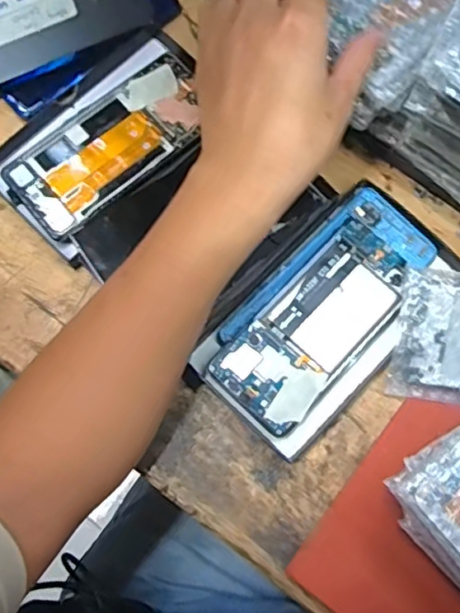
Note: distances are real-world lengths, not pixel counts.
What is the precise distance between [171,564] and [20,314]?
27.3 cm

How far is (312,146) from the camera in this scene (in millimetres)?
328

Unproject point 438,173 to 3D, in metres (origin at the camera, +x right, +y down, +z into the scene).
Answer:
(0.149, -0.095, 0.435)

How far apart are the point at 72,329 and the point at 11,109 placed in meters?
0.212

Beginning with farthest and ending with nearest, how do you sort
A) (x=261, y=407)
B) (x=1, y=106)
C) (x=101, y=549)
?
1. (x=101, y=549)
2. (x=1, y=106)
3. (x=261, y=407)

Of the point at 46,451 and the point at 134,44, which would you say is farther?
the point at 134,44

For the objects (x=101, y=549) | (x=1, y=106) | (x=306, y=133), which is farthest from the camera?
(x=101, y=549)

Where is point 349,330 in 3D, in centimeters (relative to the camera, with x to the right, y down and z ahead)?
(8.8, 1.8, 44.5)

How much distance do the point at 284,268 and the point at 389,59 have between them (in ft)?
0.488

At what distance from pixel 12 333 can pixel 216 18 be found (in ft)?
0.799

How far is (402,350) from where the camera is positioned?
40.8cm

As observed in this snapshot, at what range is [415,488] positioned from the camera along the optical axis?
1.124 feet

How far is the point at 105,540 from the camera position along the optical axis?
0.589 metres

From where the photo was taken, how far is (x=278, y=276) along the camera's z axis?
1.408ft

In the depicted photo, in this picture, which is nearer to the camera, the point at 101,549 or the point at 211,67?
the point at 211,67

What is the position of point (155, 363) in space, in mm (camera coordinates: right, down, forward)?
(-44, 34, 350)

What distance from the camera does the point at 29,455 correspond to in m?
0.337

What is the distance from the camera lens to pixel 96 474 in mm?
349

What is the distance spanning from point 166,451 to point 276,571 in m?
0.105

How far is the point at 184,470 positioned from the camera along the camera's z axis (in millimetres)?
401

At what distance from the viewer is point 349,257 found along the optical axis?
42.7 cm

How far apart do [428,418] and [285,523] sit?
0.121 m
